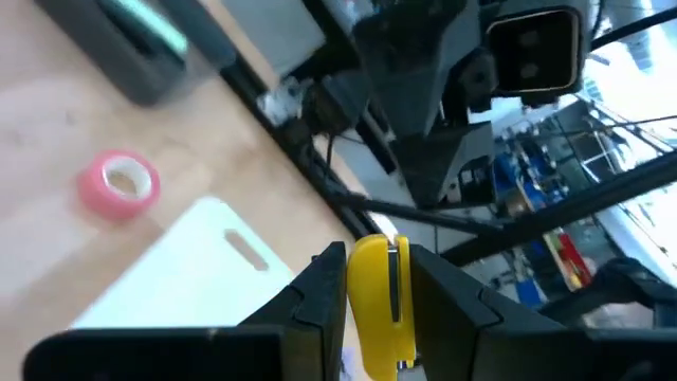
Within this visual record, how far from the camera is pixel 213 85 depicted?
20.70 inches

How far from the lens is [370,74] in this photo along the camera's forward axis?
0.527 feet

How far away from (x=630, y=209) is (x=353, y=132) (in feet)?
16.28

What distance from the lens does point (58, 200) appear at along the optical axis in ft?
0.93

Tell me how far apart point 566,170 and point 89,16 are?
5398mm

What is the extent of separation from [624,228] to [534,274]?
1424 millimetres

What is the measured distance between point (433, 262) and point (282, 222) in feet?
1.42

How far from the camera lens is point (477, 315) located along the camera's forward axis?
0.205 ft

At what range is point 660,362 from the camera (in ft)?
0.12

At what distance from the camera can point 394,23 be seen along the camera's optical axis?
0.16 metres

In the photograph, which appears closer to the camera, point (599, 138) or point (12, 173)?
point (12, 173)

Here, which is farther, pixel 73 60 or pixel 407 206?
pixel 407 206

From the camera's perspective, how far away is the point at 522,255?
4.16 metres

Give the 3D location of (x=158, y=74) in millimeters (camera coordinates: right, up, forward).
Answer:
(-201, 131, 372)

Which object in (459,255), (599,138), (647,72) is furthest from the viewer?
(599,138)

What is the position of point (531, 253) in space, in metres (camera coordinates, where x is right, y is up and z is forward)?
(2.276, -0.710, 4.069)

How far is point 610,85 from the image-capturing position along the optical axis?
4.07 m
